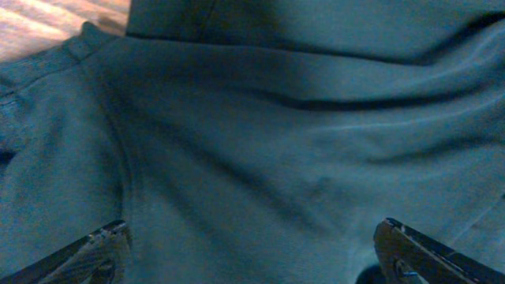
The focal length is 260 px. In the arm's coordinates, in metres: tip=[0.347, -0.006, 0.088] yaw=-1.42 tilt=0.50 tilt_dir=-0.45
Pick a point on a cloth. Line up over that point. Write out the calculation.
Cloth: at (256, 126)
Where the gripper would land: (213, 181)
Offset right in the image ≈ 0.033 m
Offset up in the image ≈ 0.042 m
Image right, in the arm's axes = (cos(yaw), sin(yaw)) = (cos(-1.42), sin(-1.42)) = (0.150, -0.989)
Image up, in the arm's axes = (-sin(yaw), cos(yaw)) = (0.989, 0.150)
Move = offset right × image right + offset up × image up = 0.033 × (0.150, -0.989) + 0.042 × (0.989, 0.150) = (0.046, -0.026) m
Goal = tip + move = (0.347, -0.006) + (0.046, -0.026) = (0.393, -0.032) m
Distance to move = √(0.046² + (-0.026)²) = 0.053 m
Lined up before the move (within 0.02 m)? 0.053 ≥ 0.02, so no
